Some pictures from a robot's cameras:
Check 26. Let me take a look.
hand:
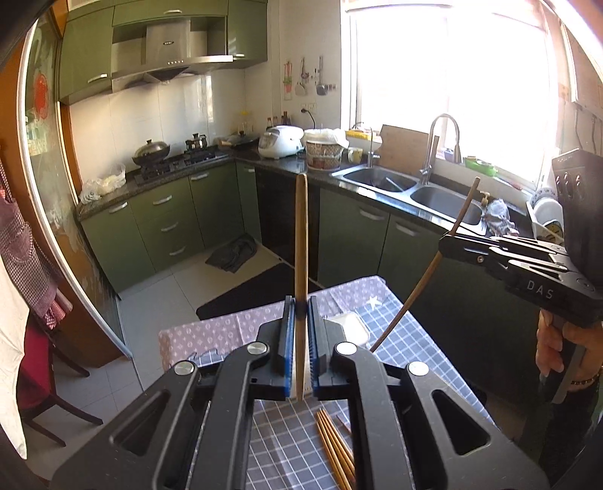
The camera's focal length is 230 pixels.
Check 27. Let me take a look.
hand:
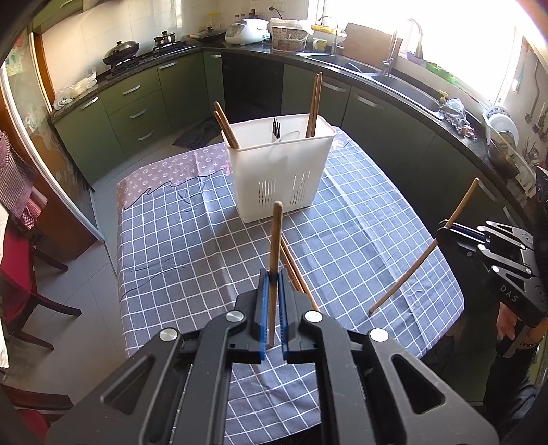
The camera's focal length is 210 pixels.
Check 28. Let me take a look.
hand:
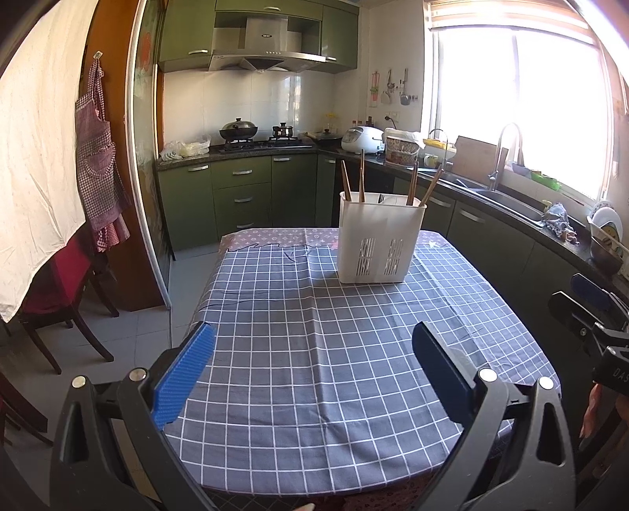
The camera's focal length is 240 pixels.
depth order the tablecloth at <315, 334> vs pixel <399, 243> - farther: pixel <399, 243>
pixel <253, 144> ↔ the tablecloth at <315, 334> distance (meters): 1.95
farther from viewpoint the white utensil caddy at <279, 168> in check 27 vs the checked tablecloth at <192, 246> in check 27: checked tablecloth
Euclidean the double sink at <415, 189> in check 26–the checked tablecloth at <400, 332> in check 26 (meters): 0.80
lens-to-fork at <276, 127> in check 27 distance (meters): 0.27
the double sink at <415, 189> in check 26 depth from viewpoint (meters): 1.03
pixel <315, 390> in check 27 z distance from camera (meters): 0.21
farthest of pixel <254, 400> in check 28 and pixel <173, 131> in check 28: pixel <173, 131> in check 28
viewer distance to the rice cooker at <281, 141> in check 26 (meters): 1.42
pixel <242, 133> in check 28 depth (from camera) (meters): 1.68
